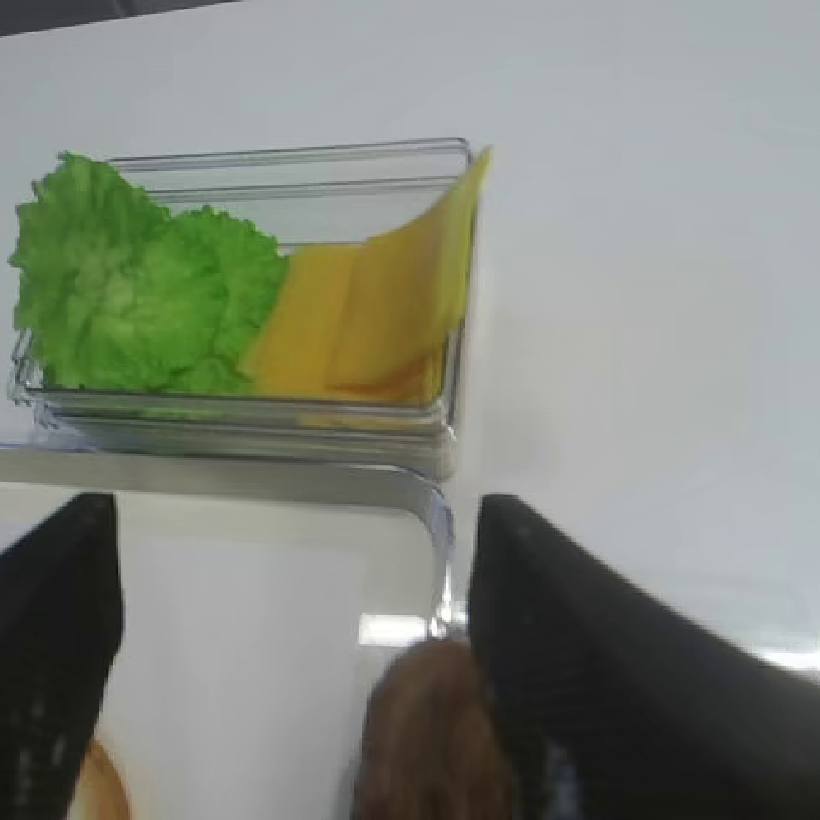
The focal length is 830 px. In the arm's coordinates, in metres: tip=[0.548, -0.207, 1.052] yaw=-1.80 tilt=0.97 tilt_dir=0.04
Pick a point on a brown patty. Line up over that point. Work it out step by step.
Brown patty: at (431, 742)
Going straight down, the gripper lands at: (483, 726)
Offset right in the picture ≈ -0.015 m
Offset up in the picture ≈ -0.005 m
Picture right, in the arm's axes = (cos(yaw), sin(yaw)) = (cos(-1.80), sin(-1.80)) = (-0.227, -0.974)
Picture up, in the arm's axes = (-sin(yaw), cos(yaw)) = (0.974, -0.227)
Move = offset right × picture right + offset up × picture up = -0.015 × (-0.227, -0.974) + (-0.005) × (0.974, -0.227) = (-0.001, 0.016) m
Target = tip + move = (0.548, -0.207) + (-0.001, 0.016) = (0.547, -0.191) m
Distance to move = √((-0.001)² + 0.016²) = 0.016 m
Lined up before moving (within 0.02 m)? 0.016 < 0.02, so yes
